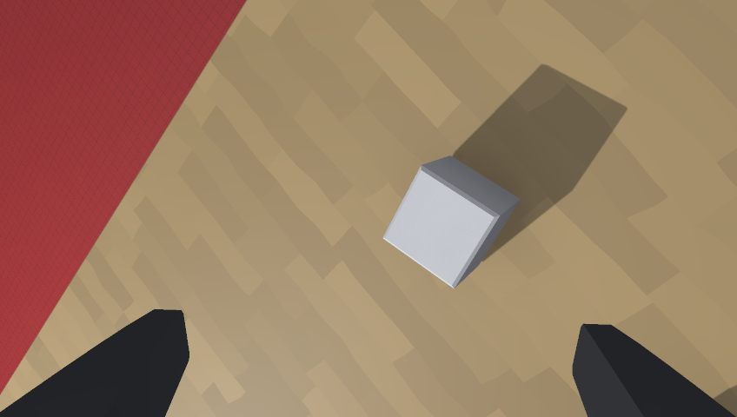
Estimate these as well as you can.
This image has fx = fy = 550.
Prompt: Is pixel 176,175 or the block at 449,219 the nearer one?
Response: the block at 449,219

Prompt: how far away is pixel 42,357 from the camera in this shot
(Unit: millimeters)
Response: 485 mm

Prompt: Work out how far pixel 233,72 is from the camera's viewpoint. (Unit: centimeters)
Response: 32 cm

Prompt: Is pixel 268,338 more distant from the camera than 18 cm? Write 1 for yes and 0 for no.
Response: 1

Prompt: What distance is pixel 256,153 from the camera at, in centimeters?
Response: 33 cm

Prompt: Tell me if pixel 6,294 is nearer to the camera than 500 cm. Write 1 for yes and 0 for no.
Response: 1

